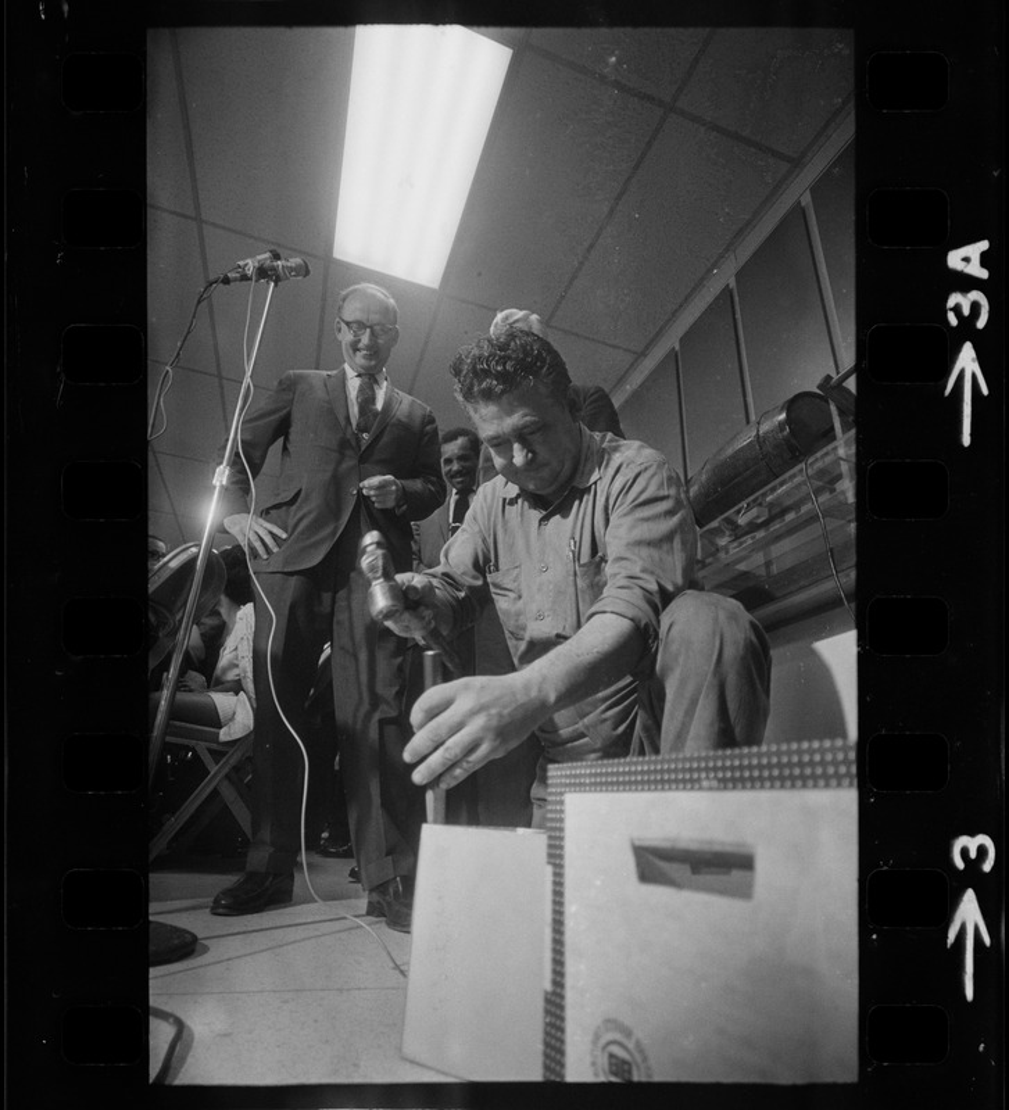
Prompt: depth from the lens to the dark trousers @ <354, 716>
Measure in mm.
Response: It's about 2325 millimeters away.

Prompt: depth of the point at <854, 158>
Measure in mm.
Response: It's about 2338 millimeters away.

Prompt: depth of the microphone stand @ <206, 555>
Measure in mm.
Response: It's about 2346 millimeters away.

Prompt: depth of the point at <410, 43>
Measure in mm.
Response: It's about 2294 millimeters away.

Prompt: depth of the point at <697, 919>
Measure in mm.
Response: It's about 1994 millimeters away.

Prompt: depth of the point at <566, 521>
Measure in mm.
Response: It's about 2349 millimeters away.

